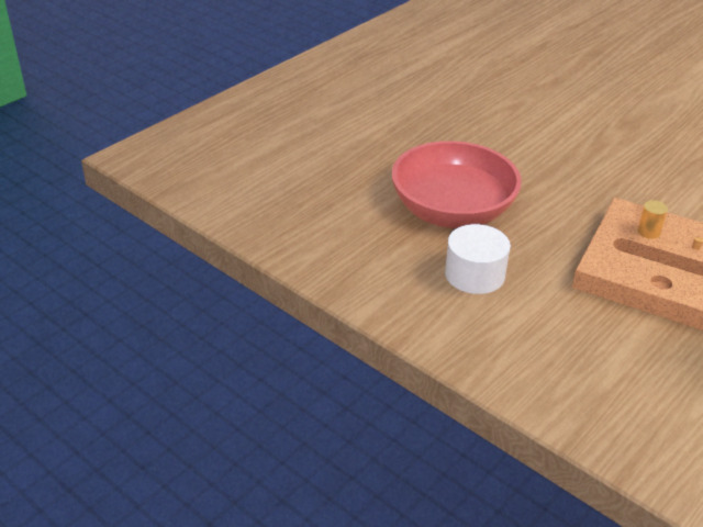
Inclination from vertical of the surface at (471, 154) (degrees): 19°
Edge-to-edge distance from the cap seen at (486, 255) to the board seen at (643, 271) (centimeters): 5.0 centimeters
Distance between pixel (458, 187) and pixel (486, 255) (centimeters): 12.5 centimeters
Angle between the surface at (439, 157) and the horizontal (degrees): 63°
